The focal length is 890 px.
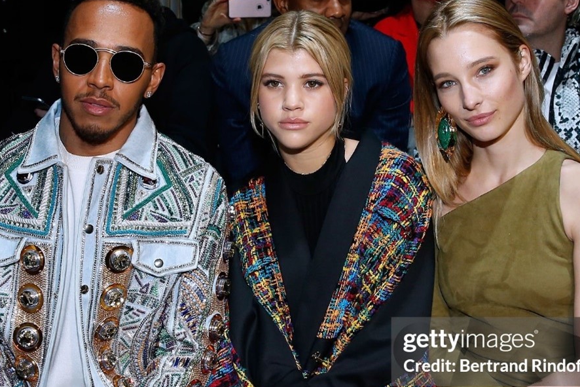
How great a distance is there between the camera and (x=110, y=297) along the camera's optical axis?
250 cm

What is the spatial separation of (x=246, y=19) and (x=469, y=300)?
222 cm

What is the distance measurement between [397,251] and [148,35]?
3.16 feet

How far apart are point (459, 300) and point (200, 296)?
756mm

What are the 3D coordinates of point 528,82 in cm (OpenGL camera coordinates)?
(71, 33, -269)

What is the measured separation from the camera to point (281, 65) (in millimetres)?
2736

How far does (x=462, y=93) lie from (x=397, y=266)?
1.75 ft

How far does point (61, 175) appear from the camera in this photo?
259 centimetres

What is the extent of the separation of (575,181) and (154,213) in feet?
3.87

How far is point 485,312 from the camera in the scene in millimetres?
2550

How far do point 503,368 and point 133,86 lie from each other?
4.35 feet

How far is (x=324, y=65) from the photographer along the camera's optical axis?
8.97ft

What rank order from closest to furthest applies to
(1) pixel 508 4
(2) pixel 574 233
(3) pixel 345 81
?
(2) pixel 574 233, (3) pixel 345 81, (1) pixel 508 4

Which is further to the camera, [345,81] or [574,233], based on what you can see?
[345,81]

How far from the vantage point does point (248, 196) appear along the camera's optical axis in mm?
2759

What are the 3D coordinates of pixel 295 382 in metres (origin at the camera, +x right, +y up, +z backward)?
(0.02, -0.53, -2.50)

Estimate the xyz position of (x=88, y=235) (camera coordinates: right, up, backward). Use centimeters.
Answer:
(-57, -12, -253)

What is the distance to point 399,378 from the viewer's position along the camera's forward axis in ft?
8.49

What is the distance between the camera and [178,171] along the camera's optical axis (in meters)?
2.66

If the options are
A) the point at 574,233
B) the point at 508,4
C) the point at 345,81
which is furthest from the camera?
the point at 508,4

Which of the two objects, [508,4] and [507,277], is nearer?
[507,277]

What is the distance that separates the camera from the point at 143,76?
2.59 m
